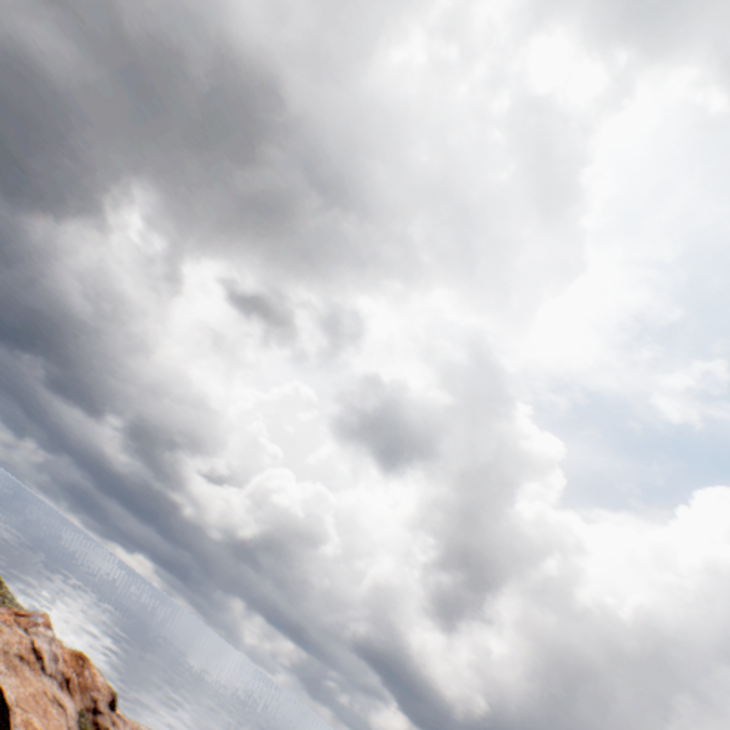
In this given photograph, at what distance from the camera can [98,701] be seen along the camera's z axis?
1632 inches

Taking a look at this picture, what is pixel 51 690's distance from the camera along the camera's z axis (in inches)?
1406

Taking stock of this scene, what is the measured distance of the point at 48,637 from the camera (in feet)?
124

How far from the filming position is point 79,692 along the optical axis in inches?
1586

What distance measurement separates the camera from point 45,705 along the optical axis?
111 ft
